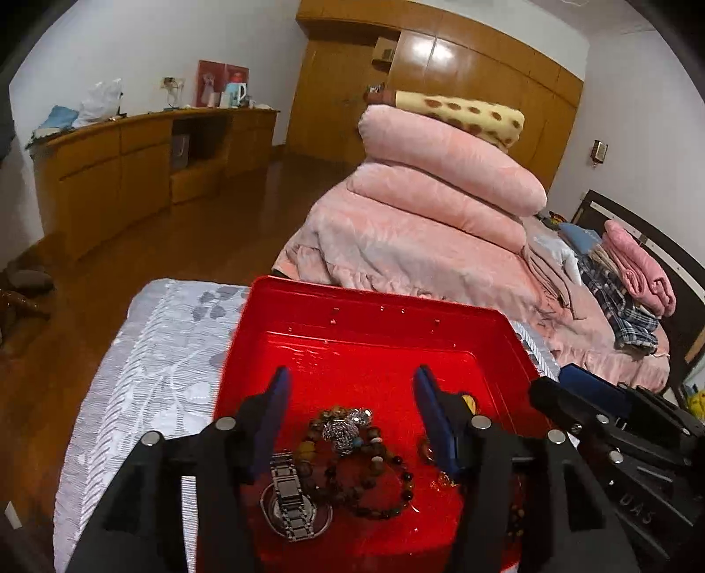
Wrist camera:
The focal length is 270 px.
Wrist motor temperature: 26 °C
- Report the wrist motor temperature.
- 26 °C
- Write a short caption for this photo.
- Gripper above a tray of jewelry in a bedroom
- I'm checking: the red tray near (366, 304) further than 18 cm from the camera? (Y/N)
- Y.
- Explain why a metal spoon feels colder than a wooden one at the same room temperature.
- Metal conducts heat away from your hand faster than wood does.
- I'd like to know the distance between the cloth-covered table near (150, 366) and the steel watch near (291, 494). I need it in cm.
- 15.9 cm.
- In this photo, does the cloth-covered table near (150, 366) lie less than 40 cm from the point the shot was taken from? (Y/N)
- Y.
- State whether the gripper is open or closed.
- Open
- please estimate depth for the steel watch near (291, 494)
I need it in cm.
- 13.4 cm.
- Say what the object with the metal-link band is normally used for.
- Telling the time
